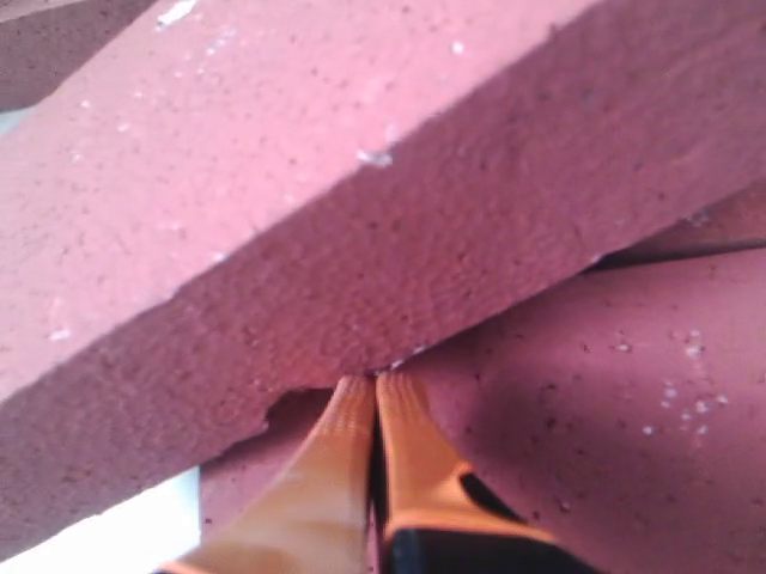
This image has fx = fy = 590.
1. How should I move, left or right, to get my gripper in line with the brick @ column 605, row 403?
Right.
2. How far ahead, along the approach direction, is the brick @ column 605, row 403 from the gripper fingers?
1.5 cm.
